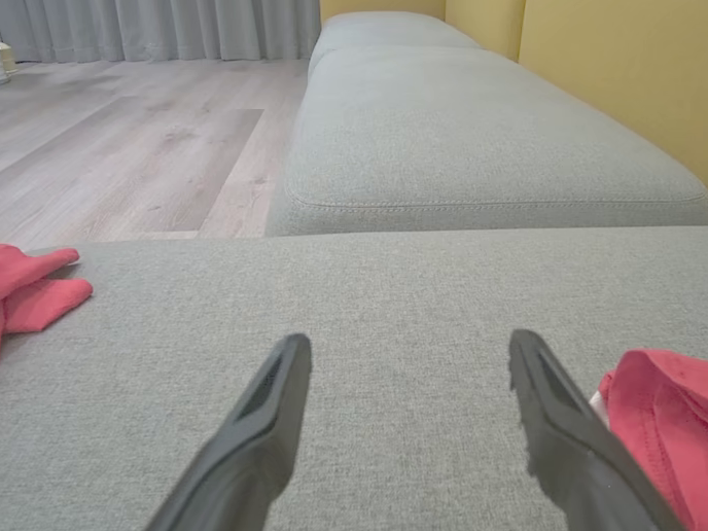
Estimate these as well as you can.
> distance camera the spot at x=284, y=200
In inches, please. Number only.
24.2
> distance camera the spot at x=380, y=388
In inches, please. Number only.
9.6
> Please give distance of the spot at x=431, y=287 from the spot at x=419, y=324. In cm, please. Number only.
4.4
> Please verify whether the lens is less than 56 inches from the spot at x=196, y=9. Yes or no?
no
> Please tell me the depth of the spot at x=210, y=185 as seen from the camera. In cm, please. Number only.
156.2
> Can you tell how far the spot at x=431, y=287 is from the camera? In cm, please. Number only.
32.4
